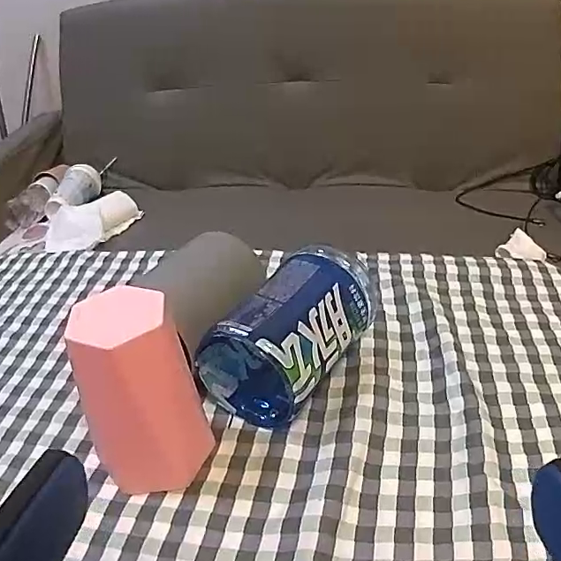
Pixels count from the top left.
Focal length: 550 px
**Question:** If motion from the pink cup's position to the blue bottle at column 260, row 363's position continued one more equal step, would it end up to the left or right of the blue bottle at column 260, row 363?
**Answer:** right

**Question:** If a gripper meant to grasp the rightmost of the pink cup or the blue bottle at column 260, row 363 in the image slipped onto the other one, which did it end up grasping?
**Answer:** the pink cup

